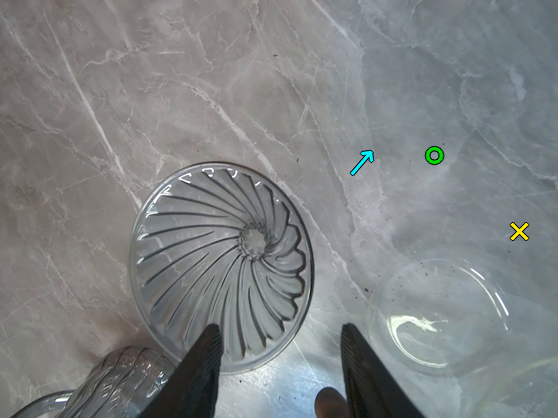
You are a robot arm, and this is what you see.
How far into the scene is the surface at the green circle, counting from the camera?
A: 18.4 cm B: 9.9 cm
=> A: 18.4 cm
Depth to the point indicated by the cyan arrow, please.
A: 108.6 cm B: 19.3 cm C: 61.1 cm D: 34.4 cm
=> B: 19.3 cm
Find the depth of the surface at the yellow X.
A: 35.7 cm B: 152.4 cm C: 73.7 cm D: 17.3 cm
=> D: 17.3 cm
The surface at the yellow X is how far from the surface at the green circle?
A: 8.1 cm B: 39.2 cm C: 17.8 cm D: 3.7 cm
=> A: 8.1 cm
